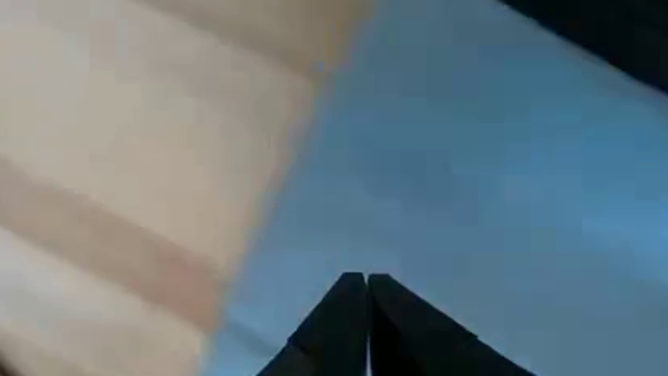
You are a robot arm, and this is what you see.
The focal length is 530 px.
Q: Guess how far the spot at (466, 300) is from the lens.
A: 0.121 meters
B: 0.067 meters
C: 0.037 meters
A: A
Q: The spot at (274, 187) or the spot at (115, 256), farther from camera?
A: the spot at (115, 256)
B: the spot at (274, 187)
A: A
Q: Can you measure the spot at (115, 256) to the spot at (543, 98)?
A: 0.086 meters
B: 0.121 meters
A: B
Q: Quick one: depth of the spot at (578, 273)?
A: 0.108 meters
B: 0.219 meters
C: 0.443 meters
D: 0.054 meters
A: A
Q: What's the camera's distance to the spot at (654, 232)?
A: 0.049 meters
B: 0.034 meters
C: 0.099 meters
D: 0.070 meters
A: C
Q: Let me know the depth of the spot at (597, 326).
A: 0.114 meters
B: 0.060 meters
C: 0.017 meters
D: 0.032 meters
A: A
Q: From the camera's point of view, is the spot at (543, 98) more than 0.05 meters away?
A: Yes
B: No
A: A
